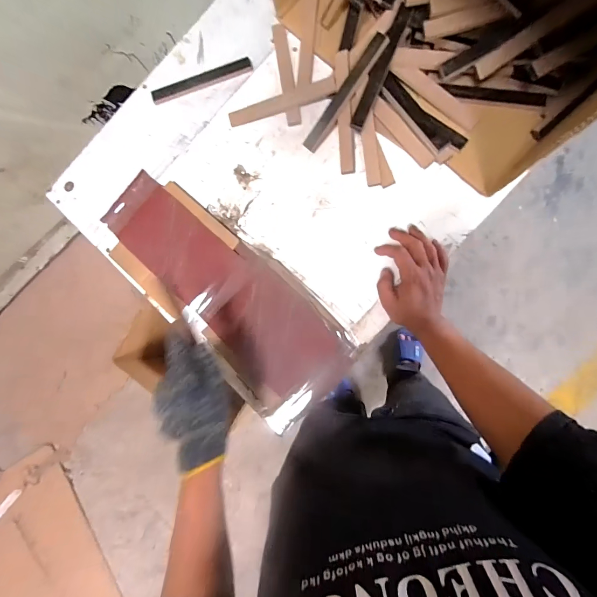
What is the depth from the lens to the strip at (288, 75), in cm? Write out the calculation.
Edge pixels: (278, 24), (295, 125)
Physical size across the view ≈ 16.9 cm
Size in pixels = √((295 − 278)² + (125 − 24)²) = 102 px
Focal length ≈ 320 px
Depth = focal length × physical size ÷ size in pixels = 320 × 16.9 ÷ 102 = 53.0 cm
